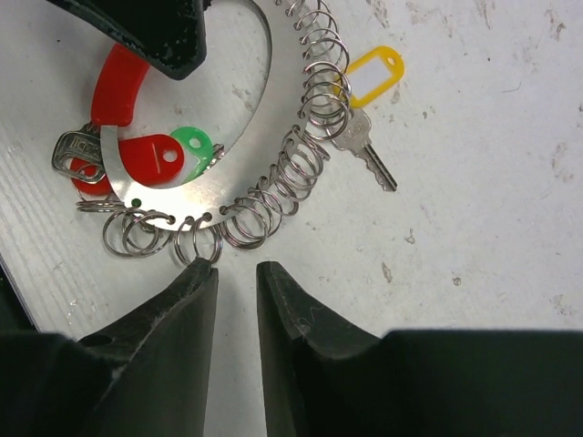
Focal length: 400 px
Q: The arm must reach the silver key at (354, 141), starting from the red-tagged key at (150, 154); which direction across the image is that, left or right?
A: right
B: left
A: A
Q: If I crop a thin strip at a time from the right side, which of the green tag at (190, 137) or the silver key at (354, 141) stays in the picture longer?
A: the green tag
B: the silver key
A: A
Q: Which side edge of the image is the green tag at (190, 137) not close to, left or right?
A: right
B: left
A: A
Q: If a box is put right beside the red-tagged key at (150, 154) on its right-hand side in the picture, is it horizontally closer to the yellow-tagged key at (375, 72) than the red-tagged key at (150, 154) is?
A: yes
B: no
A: A
